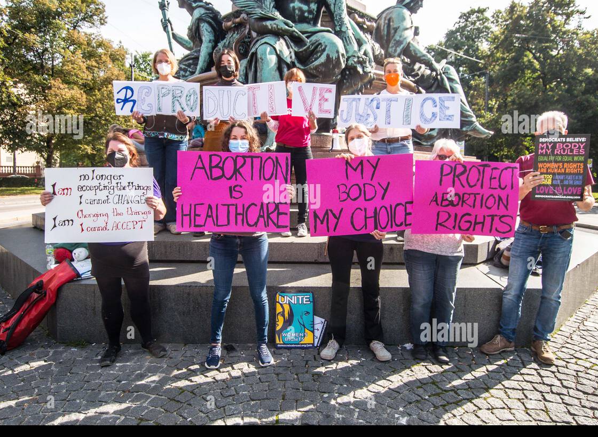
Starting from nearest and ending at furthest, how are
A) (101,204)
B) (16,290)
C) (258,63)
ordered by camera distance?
(101,204) → (16,290) → (258,63)

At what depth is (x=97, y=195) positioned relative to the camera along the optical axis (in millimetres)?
3649

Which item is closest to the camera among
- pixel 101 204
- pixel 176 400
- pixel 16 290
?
pixel 176 400

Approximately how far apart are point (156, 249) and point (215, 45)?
604cm

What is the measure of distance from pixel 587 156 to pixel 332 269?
249 cm

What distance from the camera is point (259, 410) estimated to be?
2980 millimetres

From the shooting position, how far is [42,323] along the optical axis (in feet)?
15.1

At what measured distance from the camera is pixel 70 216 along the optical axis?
3618 mm

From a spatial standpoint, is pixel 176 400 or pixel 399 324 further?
pixel 399 324

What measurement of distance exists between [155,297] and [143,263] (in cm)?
54

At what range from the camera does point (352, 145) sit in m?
3.87

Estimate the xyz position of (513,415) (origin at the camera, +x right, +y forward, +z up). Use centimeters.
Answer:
(167, 299, -154)

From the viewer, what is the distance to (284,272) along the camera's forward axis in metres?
4.59

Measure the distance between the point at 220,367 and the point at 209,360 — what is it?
0.12 m

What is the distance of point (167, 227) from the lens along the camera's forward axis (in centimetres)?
565

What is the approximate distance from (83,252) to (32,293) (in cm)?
63

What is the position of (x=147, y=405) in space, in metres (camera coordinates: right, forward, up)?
(-1.22, 3.02, -1.50)

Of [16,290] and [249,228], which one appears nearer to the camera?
[249,228]

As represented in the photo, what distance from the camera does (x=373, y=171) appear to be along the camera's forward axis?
381 cm

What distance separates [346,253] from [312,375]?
3.90 ft

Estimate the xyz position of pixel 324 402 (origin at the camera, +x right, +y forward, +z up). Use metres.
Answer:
(0.21, 3.08, -1.49)

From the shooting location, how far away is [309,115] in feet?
15.3
